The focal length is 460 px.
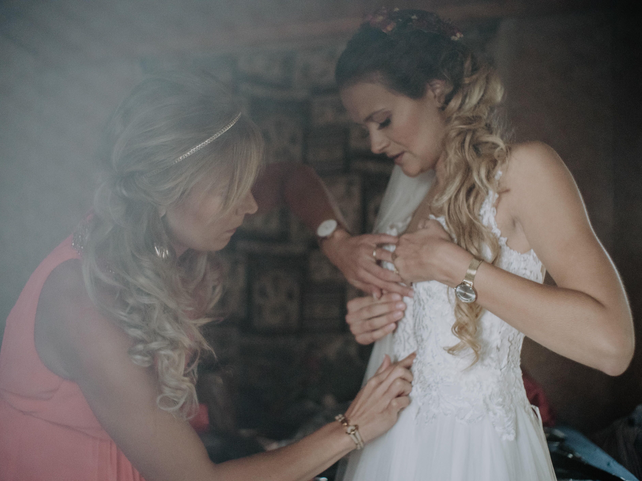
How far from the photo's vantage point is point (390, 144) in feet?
4.29

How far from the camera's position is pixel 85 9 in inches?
40.8

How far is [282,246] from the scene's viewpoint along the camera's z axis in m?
3.25

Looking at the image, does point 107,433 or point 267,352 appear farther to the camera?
point 267,352

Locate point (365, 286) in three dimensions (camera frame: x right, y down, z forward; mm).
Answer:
(133, 138, 1397)

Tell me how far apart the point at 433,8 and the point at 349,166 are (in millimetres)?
1421

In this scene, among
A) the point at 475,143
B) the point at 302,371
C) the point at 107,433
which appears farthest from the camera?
the point at 302,371

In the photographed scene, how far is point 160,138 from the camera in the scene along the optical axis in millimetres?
922

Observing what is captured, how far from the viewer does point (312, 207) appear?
1740 mm

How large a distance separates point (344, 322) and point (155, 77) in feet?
8.33

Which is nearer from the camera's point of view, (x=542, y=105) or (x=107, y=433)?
(x=107, y=433)

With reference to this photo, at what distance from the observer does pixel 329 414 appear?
2.62 meters

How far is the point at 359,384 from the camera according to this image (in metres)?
3.06

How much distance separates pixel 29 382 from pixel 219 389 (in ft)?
5.96

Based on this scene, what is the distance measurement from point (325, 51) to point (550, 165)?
8.05 feet

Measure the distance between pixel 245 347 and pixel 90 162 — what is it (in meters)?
2.27

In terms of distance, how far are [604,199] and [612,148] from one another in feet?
0.74

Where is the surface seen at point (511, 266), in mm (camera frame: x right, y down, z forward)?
(430, 59, 1050)

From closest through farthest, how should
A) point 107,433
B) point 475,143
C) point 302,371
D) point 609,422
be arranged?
point 107,433 < point 475,143 < point 609,422 < point 302,371

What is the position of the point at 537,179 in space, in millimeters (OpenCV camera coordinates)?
(446, -125, 963)

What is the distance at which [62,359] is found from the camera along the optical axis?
0.89 metres

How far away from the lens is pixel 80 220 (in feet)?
3.21
